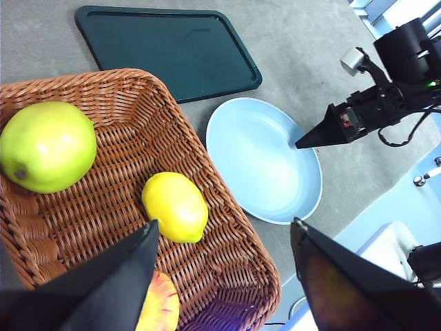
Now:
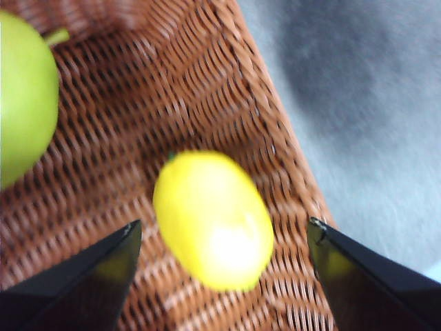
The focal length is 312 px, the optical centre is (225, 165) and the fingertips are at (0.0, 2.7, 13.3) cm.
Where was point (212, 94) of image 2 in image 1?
[169, 149]
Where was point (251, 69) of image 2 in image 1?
[188, 134]
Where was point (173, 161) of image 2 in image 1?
[153, 176]
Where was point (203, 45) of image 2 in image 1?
[163, 126]
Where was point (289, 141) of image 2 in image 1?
[211, 165]
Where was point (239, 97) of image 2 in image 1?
[184, 148]
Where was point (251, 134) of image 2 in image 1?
[191, 166]
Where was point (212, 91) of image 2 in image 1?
[169, 148]
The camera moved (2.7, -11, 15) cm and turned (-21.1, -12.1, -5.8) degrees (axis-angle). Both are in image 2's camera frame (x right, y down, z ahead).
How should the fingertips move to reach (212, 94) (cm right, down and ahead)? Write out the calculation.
Match in image 1: (169, 149)
Lens distortion: small
Without the rotation = (169, 149) rotated by (21.1, 12.1, 5.8) degrees = (242, 24)
Parallax in y = 24 - 94 = -70 px
Pixels from centre = 24 - 165 = -141 px
Depth = (focal length * move down - pixels from centre * move ahead) / parallax = (312 * (-11) - (-141) * 15) / (-70) = (-3432 - (-2115)) / (-70) = -1317 / (-70) = 18.8 cm
Right of the camera = (x - centre x) * depth / focal length = (212 - 225) * 18.8 / 312 = -0.8 cm
Down from the camera = (y - centre y) * depth / focal length = (94 - 165) * 18.8 / 312 = -4.3 cm
Offset = (right, down, depth) - fingertips = (-0.8, -4.3, 18.8) - (0.0, 2.7, 13.3) = (-0.8, -7.0, 5.5) cm
Between the fingers? no
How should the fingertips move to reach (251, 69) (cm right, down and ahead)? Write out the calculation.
Match in image 1: (188, 134)
Lens distortion: small
Without the rotation = (188, 134) rotated by (21.1, 12.1, 5.8) degrees = (264, 7)
Parallax in y = 7 - 69 = -62 px
Pixels from centre = 7 - 165 = -158 px
Depth = (focal length * move down - pixels from centre * move ahead) / parallax = (312 * (-11) - (-158) * 15) / (-62) = (-3432 - (-2370)) / (-62) = -1062 / (-62) = 17.1 cm
Right of the camera = (x - centre x) * depth / focal length = (251 - 225) * 17.1 / 312 = 1.4 cm
Down from the camera = (y - centre y) * depth / focal length = (69 - 165) * 17.1 / 312 = -5.3 cm
Offset = (right, down, depth) - fingertips = (1.4, -5.3, 17.1) - (0.0, 2.7, 13.3) = (1.4, -8.0, 3.8) cm
Between the fingers? no
